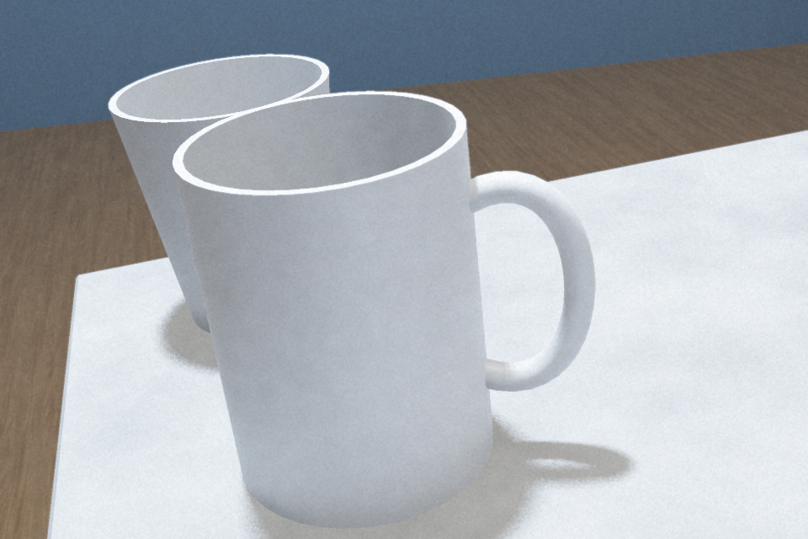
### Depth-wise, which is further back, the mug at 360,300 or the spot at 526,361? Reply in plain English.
Of the mug at 360,300 and the spot at 526,361, the one with the larger depth is the spot at 526,361.

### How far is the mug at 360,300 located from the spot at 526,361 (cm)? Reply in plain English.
Straight-line distance, the mug at 360,300 to the spot at 526,361: 7.7 centimeters.

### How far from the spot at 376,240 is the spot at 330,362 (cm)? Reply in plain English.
Measured in 3D, the distance from the spot at 330,362 to the spot at 376,240 is 4.0 centimeters.

